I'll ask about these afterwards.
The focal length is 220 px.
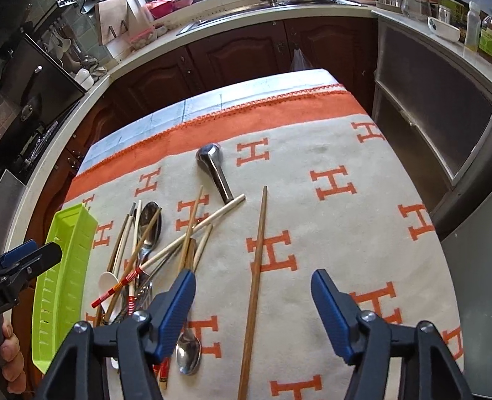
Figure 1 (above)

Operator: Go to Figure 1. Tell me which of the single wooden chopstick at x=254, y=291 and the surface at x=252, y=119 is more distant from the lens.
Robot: Checking the single wooden chopstick at x=254, y=291 against the surface at x=252, y=119, the farther from the camera turns out to be the surface at x=252, y=119.
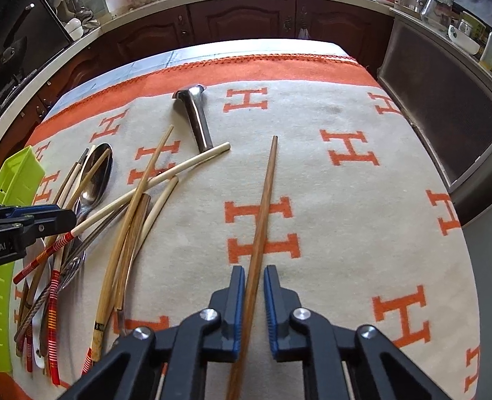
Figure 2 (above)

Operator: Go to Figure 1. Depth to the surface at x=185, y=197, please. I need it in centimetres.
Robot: The camera sees the surface at x=185, y=197 at a depth of 28.6cm.
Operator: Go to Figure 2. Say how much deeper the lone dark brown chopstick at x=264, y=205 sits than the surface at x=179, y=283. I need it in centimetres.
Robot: Subtracting the depth of the surface at x=179, y=283 from that of the lone dark brown chopstick at x=264, y=205 gives 2.3cm.
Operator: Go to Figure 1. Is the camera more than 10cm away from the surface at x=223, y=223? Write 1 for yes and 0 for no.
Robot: 1
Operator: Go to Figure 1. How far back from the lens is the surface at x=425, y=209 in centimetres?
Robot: The z-distance from the camera to the surface at x=425, y=209 is 18.8cm.
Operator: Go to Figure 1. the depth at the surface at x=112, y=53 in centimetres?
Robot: The camera is separated from the surface at x=112, y=53 by 72.8cm.
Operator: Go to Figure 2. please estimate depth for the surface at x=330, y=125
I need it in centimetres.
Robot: The range from the camera to the surface at x=330, y=125 is 19.1cm.
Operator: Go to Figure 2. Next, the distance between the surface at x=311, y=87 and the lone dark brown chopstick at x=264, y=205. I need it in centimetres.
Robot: The real-world distance between the surface at x=311, y=87 and the lone dark brown chopstick at x=264, y=205 is approximately 17.3cm.
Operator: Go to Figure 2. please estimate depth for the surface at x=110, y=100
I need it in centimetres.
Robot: The surface at x=110, y=100 has a depth from the camera of 26.2cm.
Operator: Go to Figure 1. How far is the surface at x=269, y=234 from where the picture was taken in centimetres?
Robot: The picture puts the surface at x=269, y=234 at a depth of 22.6cm.
